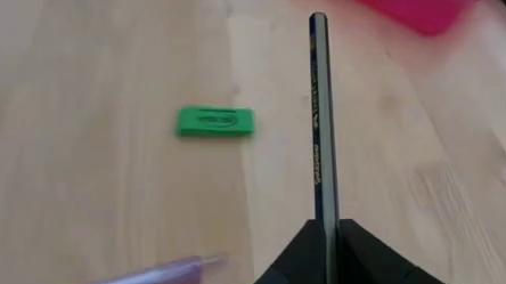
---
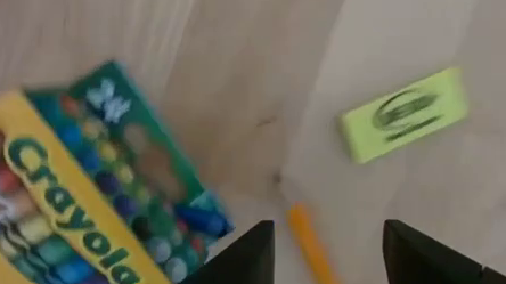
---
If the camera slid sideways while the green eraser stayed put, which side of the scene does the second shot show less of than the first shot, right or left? right
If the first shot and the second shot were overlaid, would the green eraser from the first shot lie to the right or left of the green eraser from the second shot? left
